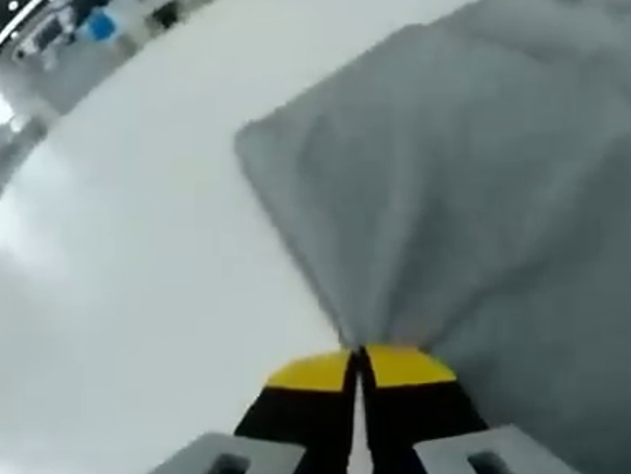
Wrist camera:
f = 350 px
Comparing pixel x=562, y=372 with pixel x=258, y=357, the object at greater depth is pixel x=258, y=357.
Of pixel x=278, y=303 and pixel x=362, y=5, the one nearer the lens is pixel x=278, y=303.
The distance of pixel x=362, y=5 from pixel x=324, y=258 is about 339 millimeters.
The range from the camera to pixel x=194, y=435 is 143 millimeters.
When pixel x=324, y=258 and pixel x=94, y=187 are compared by distance to the camera, the closer is pixel x=324, y=258.
